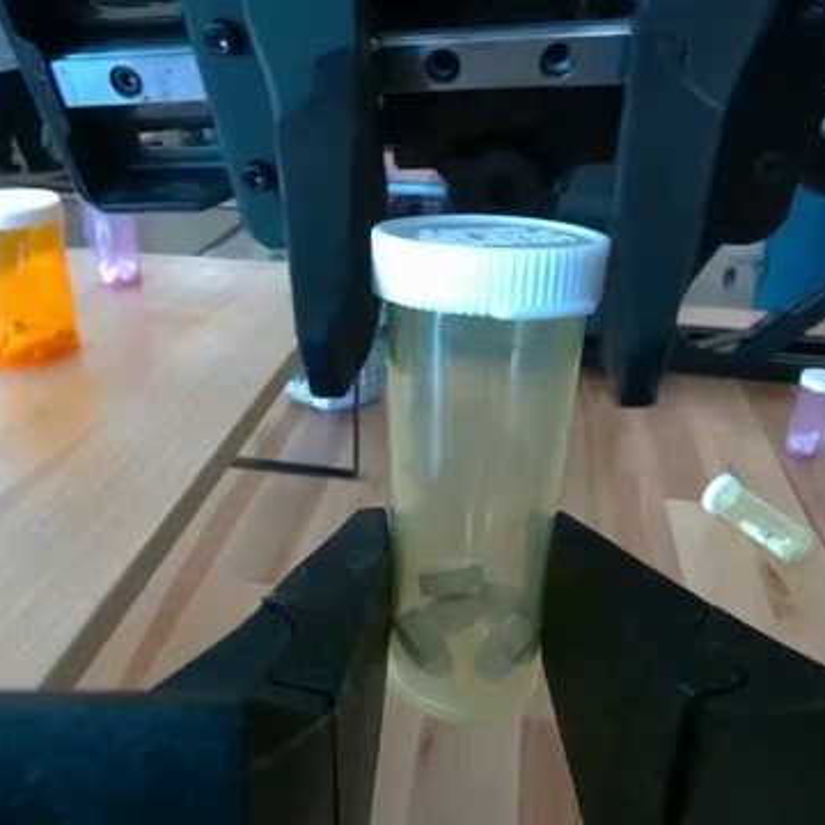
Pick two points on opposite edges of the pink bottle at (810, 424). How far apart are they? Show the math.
Real span ≈ 6.5 cm
Endpoints: (803, 456), (824, 369)
Span in the image = √((824 - 803)² + (456 - 369)²) = 89 px
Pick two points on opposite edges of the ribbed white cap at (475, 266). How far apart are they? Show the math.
Real span ≈ 2.5 cm
Endpoints: (374, 266), (603, 266)
Span in the image = 603 - 374 = 229 px
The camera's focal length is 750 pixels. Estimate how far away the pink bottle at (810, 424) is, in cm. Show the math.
Distance from the camera = focal length × real span / span in the image = 750 × 6.5 / 89 = 54.8 cm
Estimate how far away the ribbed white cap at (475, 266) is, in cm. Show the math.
Distance from the camera = focal length × real span / span in the image = 750 × 2.5 / 229 = 8.2 cm
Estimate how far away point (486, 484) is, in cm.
8.8
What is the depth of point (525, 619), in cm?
9.7
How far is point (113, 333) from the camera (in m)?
0.350
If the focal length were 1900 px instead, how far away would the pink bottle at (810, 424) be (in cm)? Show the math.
Distance from the camera = focal length × real span / span in the image = 1900 × 6.5 / 89 = 138.8 cm
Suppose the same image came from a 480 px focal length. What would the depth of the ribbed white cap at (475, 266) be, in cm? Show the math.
Distance from the camera = focal length × real span / span in the image = 480 × 2.5 / 229 = 5.2 cm
